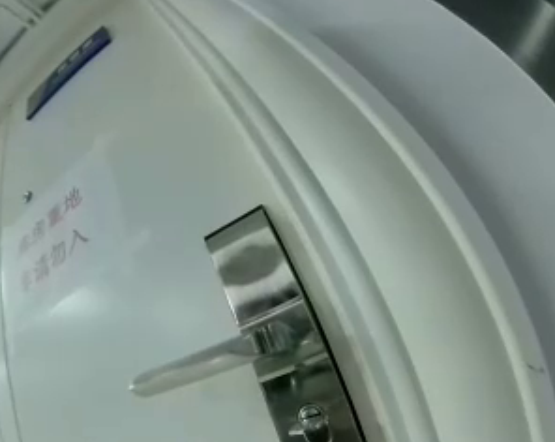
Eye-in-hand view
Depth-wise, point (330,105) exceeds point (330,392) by 3in.
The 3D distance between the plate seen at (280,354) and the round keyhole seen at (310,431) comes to 3in.
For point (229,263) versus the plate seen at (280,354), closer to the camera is the plate seen at (280,354).
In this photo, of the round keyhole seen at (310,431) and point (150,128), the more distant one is point (150,128).
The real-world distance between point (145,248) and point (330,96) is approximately 10in.
